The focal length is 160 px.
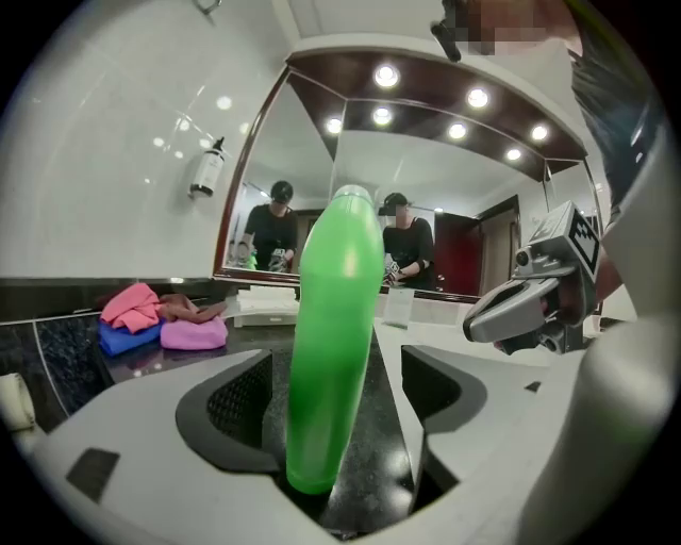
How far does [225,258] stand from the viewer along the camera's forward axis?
454 mm

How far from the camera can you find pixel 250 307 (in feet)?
1.207

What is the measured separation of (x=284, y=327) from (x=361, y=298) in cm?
36.4

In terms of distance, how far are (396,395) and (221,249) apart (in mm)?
576

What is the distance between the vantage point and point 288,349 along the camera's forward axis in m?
0.292

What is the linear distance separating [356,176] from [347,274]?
213.3 centimetres

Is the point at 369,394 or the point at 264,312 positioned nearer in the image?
the point at 369,394

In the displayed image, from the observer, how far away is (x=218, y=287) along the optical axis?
1.436 ft

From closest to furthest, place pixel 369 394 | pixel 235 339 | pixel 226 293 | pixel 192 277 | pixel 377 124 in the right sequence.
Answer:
1. pixel 369 394
2. pixel 235 339
3. pixel 192 277
4. pixel 226 293
5. pixel 377 124

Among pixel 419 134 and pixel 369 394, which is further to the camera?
pixel 419 134

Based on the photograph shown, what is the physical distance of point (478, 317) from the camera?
12.6cm

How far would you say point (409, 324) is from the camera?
1.879ft

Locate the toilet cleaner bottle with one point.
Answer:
(331, 341)

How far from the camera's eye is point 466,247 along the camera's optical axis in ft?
6.274

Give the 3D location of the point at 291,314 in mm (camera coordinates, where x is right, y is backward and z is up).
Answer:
(-125, -407, -123)

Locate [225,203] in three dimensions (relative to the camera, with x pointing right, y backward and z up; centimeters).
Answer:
(-36.4, -43.4, 20.7)

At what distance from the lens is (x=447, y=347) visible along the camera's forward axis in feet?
1.210

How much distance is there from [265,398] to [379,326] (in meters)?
0.494
